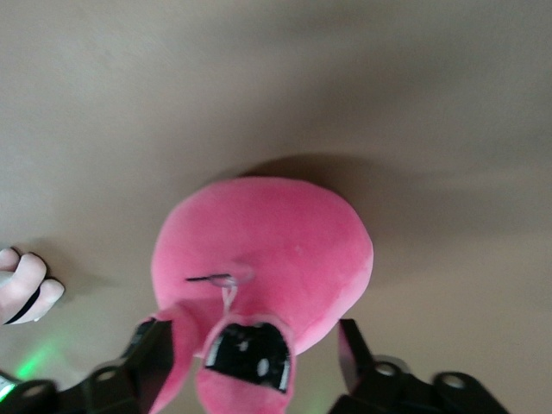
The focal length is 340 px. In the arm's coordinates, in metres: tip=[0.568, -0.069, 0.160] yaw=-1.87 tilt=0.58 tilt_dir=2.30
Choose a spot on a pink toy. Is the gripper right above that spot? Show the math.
Pink toy: at (263, 259)
Going straight down, the gripper lands at: (289, 252)
Offset right in the image ≈ -0.015 m
Offset up in the image ≈ -0.002 m
Image right, in the arm's axes = (cos(yaw), sin(yaw)) = (cos(-1.87), sin(-1.87)) = (-0.295, -0.956)
Image up, in the arm's axes = (-sin(yaw), cos(yaw)) = (0.956, -0.295)
Move = offset right · image right + offset up · image up = -0.015 · (-0.295, -0.956) + (-0.002) · (0.956, -0.295) = (0.003, 0.015) m
Goal = tip + move = (0.568, -0.069) + (0.003, 0.015) = (0.571, -0.054) m
Distance to move = √(0.003² + 0.015²) = 0.015 m
Lined up (within 0.02 m)? 0.015 < 0.02, so yes
